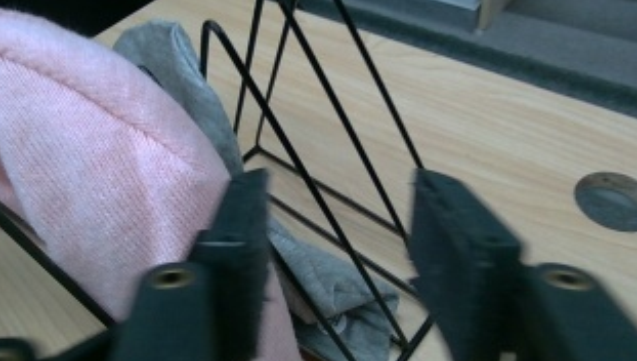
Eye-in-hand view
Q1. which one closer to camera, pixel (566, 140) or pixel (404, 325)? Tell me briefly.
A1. Pixel (404, 325) is nearer the lens.

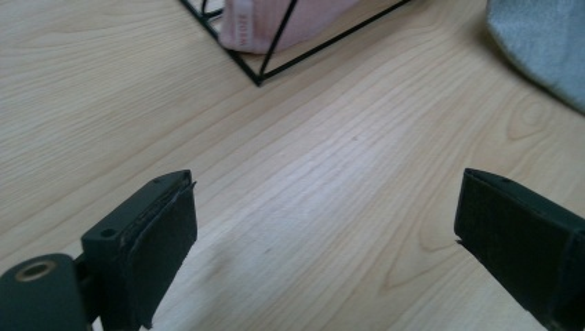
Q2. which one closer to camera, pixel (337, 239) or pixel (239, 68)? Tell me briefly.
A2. Pixel (337, 239) is nearer the lens.

